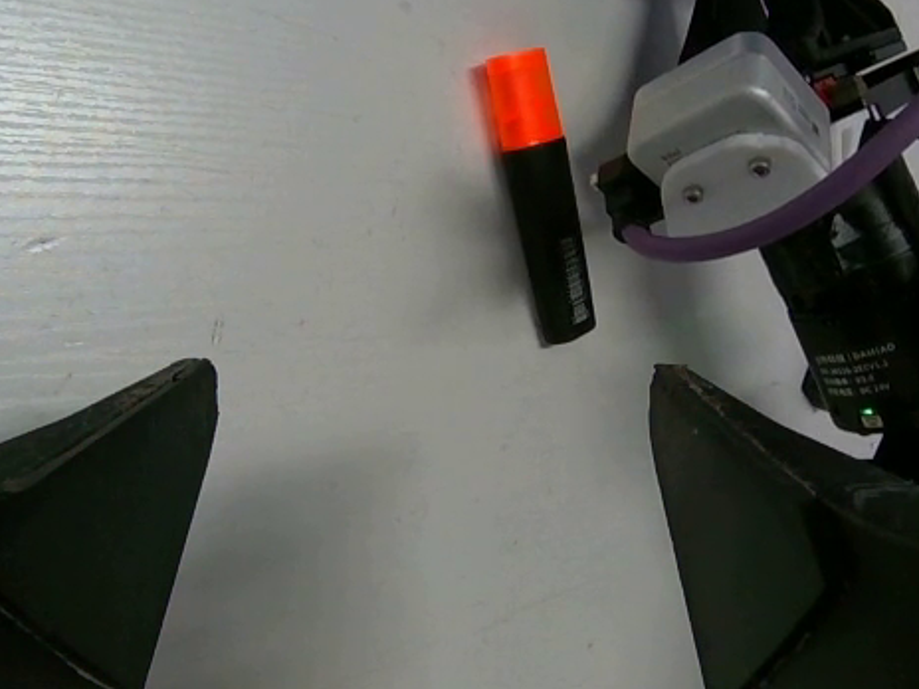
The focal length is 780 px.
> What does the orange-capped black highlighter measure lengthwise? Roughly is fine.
Roughly 10 centimetres
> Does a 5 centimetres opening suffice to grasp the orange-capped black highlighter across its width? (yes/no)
Yes
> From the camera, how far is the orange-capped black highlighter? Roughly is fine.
Roughly 28 centimetres
